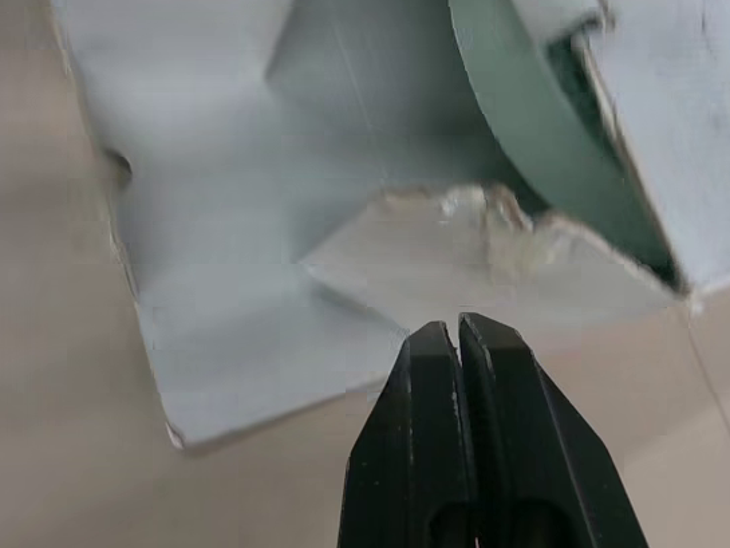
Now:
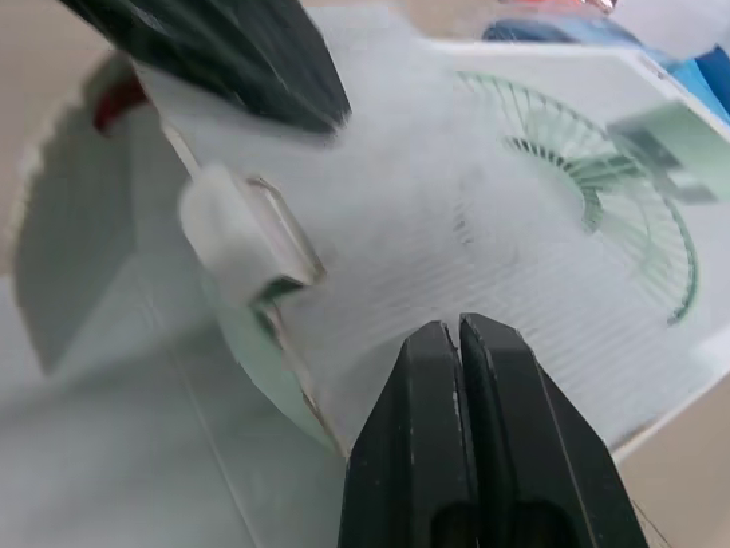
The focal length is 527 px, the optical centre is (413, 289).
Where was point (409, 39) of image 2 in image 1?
out of view
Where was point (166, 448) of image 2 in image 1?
[345, 146]
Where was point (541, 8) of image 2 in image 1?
out of view
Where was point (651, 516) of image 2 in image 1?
[702, 341]
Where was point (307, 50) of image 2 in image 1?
out of view
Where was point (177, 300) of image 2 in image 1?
[360, 19]
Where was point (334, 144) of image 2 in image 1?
out of view
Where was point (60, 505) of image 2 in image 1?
[262, 162]
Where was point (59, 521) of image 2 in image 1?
[261, 174]
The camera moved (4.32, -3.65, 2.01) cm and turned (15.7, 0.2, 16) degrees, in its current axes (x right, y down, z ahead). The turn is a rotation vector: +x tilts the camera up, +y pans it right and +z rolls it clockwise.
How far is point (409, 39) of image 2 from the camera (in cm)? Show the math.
Match in image 1: out of view, so can't triangulate
Estimated depth ≈ 17.2 cm
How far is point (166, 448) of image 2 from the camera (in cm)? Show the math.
Match in image 1: (345, 146)
Lens distortion: small
Without the rotation = (345, 146) rotated by (-15.7, -0.2, -16) degrees = (329, 315)
Shift in x = 329 − 166 = 163 px
Pixels from centre = 329 − 413 = -84 px
Depth = (focal length × move right − pixels from centre × move ahead) ÷ shift = (527 × 4.32 − (-84) × 2.01) ÷ 163 = (2276.64 − (-168.84)) ÷ 163 = 2445.48 ÷ 163 = 15.0 cm
